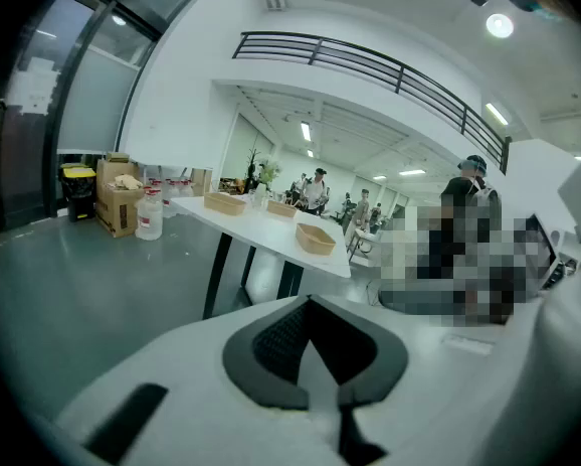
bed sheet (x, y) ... not visible
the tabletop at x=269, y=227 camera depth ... 58 centimeters
